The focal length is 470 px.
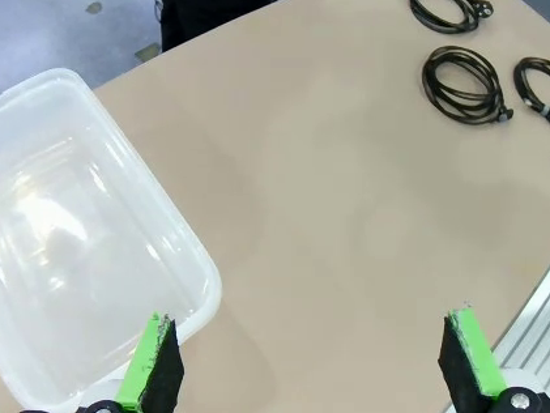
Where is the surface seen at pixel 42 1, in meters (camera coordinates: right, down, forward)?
(-1.126, -0.964, 1.934)

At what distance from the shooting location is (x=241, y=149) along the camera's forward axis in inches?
23.67

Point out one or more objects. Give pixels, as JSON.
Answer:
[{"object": "cables", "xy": [456, 102]}]

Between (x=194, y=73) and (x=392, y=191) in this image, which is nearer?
(x=392, y=191)

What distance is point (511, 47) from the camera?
80.2 cm

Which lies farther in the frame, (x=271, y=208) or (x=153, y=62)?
(x=153, y=62)

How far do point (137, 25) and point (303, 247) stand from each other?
1.74 metres

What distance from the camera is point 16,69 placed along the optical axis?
173.9cm

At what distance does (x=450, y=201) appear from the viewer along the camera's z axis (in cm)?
60.8

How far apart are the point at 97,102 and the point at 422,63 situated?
52.1cm

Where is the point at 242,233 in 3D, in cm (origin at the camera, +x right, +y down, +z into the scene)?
(-3.8, 3.1, 54.6)

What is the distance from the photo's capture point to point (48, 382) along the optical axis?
0.41 metres

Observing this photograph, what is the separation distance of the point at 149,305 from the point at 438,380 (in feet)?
1.08

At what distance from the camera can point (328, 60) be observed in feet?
2.30

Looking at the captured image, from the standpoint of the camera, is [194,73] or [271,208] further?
[194,73]

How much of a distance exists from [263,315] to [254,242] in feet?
0.28

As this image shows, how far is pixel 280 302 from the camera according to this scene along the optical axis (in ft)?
1.68

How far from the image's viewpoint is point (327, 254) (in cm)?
54.8
